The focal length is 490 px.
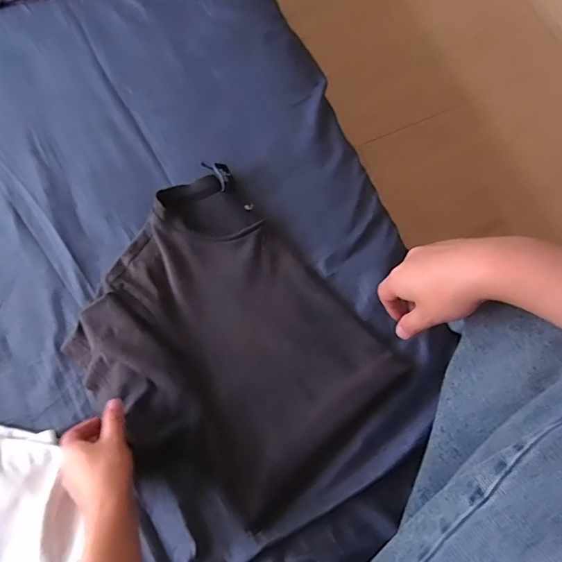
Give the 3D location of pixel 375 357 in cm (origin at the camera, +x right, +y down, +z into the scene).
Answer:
(10.6, 8.6, 54.3)

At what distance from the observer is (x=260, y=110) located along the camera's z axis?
0.67 meters

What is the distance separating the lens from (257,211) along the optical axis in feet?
2.02

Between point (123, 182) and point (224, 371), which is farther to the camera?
point (123, 182)

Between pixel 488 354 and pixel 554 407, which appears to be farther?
pixel 488 354

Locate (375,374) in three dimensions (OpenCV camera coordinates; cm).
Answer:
(10.4, 10.3, 53.6)

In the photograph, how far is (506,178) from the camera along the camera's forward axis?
1086 millimetres

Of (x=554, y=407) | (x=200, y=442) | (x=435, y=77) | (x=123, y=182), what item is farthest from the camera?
(x=435, y=77)

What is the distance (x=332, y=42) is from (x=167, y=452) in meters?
1.13

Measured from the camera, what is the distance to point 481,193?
116.5 centimetres

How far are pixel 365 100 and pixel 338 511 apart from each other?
1064 millimetres

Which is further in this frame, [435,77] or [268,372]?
[435,77]

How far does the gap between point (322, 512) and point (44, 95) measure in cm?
64.9

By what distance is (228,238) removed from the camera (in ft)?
1.95

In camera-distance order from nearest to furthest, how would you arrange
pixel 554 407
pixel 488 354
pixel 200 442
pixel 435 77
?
pixel 554 407 < pixel 488 354 < pixel 200 442 < pixel 435 77

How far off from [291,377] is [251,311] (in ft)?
0.30

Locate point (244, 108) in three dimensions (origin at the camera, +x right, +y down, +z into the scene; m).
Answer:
(-0.050, -0.236, 0.666)

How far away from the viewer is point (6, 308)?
0.60m

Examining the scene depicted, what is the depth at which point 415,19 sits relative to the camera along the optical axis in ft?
3.57

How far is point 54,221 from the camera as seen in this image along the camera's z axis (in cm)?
62.7

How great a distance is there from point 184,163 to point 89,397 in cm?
31.5

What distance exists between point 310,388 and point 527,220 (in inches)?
32.21

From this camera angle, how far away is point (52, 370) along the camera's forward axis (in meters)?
0.58
